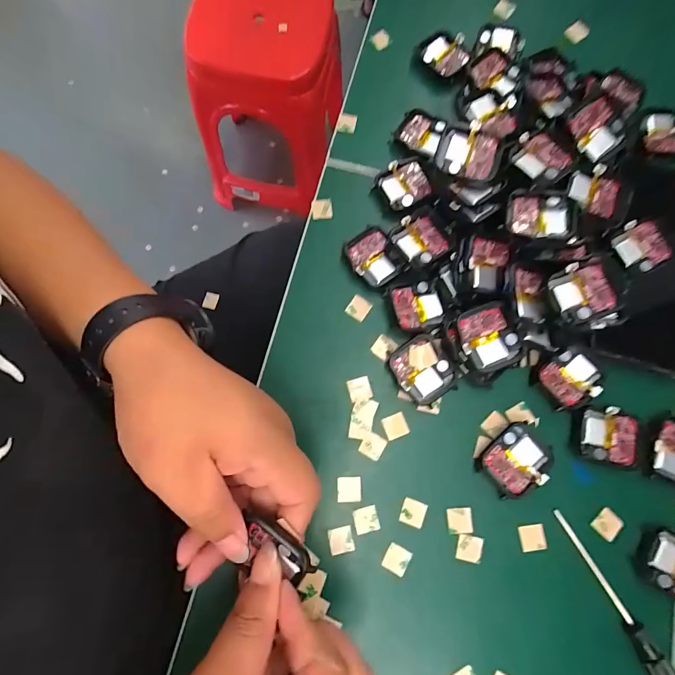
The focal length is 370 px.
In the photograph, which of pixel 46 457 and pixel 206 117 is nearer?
pixel 46 457

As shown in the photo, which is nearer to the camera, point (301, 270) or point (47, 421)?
point (47, 421)

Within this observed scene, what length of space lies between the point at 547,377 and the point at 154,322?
258 mm

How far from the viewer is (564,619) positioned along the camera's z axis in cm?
23.4

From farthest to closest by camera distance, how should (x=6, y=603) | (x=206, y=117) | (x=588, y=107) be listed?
1. (x=206, y=117)
2. (x=588, y=107)
3. (x=6, y=603)

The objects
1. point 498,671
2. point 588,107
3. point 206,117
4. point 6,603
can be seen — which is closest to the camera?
point 6,603

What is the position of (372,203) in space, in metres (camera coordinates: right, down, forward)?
(0.028, -0.106, 0.294)

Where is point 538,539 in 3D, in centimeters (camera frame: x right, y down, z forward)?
(13.2, 13.2, 24.4)

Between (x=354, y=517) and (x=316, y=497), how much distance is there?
5.9 centimetres

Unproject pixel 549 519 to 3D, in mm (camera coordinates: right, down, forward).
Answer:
(140, 121, 246)

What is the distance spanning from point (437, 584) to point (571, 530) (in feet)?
0.312

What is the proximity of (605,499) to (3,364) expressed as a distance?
0.361 meters

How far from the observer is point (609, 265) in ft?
0.832

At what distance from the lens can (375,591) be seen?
9.30 inches

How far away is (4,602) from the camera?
0.561 ft

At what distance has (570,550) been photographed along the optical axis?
0.798 ft

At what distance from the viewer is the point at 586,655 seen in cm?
22.9

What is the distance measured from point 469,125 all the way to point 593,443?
0.232 m

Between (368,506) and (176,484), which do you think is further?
(368,506)

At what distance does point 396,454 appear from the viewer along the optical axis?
255 mm

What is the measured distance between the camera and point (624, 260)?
0.270 metres

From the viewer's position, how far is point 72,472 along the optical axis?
0.658 feet

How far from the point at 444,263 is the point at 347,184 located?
10.4 centimetres
